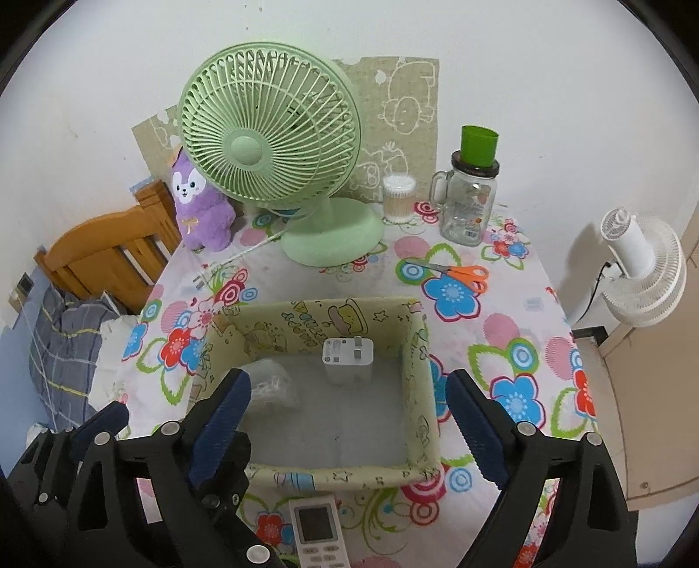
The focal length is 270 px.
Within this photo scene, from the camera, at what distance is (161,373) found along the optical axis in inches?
12.50

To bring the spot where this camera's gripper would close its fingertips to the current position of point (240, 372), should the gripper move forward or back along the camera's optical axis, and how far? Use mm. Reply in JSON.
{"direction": "back", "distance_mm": 24}

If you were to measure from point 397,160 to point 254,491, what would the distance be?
54.3 cm

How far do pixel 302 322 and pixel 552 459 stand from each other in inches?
9.02

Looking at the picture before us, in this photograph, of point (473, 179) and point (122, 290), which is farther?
point (122, 290)

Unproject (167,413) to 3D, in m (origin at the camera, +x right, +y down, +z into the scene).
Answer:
(-0.241, 0.153, 0.278)

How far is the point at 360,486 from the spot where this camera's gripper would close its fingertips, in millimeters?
85

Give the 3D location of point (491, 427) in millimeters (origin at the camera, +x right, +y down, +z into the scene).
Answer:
(46, 41, 70)

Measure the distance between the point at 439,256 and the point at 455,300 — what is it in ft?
0.286

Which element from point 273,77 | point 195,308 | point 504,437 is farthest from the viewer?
point 195,308

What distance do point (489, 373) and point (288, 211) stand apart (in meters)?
0.438

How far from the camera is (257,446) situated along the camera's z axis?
0.803 feet

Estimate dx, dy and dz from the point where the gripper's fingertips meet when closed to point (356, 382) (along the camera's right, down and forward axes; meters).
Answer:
(0.008, 0.049, 0.141)

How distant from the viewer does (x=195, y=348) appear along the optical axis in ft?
1.114

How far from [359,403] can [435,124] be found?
448 mm

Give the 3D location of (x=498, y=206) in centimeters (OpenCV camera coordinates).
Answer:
(30.9, -19.0, 46.7)

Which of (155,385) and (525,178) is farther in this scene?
(525,178)

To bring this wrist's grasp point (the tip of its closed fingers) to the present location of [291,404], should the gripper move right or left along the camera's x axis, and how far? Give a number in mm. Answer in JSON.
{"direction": "left", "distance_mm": 55}

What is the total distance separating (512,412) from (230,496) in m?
0.286

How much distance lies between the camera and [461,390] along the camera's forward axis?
95 millimetres

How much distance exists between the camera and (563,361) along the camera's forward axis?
26.0 cm

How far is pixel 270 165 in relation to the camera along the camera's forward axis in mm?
241

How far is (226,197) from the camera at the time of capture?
440 millimetres

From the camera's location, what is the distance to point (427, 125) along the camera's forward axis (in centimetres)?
37.9

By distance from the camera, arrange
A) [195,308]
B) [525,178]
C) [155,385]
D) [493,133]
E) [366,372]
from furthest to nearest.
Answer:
[525,178] > [195,308] > [155,385] > [493,133] > [366,372]

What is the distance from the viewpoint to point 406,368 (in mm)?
232

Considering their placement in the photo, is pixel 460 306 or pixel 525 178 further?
pixel 525 178
